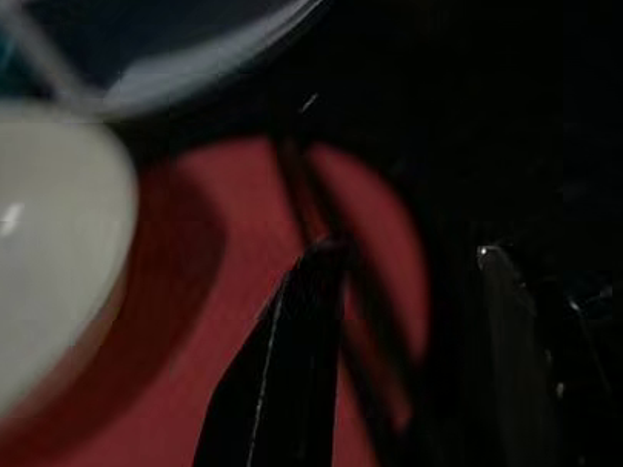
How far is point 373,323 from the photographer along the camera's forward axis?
19.5cm

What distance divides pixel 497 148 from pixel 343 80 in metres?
0.110

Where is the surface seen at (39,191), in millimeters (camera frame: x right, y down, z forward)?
(-120, -19, 290)

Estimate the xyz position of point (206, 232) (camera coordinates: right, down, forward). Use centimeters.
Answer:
(-4.4, -0.1, 27.2)

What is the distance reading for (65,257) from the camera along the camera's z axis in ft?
0.879

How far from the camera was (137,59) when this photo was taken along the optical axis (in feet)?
1.307

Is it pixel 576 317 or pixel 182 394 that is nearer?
pixel 576 317

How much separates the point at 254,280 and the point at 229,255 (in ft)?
0.068

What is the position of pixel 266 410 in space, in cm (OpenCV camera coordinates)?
(-0.5, 1.9, 7.1)

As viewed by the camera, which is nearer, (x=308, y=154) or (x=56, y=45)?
(x=308, y=154)

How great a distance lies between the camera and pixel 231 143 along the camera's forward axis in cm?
32.3

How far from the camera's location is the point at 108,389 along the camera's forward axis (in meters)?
0.234

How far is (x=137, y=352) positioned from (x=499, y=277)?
17.7cm

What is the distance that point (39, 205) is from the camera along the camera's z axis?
0.289 m

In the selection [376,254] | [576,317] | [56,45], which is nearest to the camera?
[576,317]

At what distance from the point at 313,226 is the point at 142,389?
0.272 feet

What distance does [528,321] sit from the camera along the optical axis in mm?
81

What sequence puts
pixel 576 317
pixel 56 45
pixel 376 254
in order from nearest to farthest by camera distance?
pixel 576 317 → pixel 376 254 → pixel 56 45

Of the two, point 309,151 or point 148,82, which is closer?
point 309,151

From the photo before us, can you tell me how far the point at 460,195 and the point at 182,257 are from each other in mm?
118

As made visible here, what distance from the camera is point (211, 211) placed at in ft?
0.915

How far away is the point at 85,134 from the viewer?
0.879ft

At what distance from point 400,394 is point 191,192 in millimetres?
154
